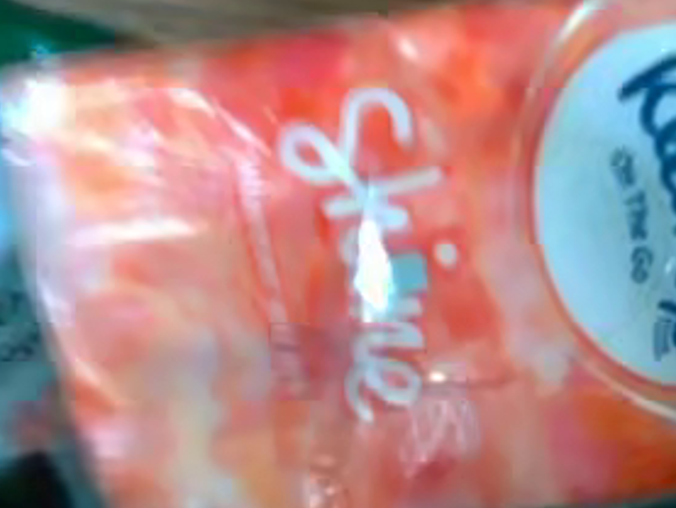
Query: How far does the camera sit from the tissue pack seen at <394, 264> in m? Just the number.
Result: 0.081
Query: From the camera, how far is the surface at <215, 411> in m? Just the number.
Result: 0.084
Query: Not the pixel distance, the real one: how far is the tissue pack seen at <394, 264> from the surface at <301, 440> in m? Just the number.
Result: 0.020
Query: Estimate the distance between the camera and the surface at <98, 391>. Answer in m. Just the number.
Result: 0.085
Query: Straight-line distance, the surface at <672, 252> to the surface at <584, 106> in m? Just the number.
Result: 0.018
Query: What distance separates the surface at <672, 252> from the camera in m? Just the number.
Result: 0.077
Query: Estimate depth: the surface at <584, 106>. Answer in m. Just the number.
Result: 0.077
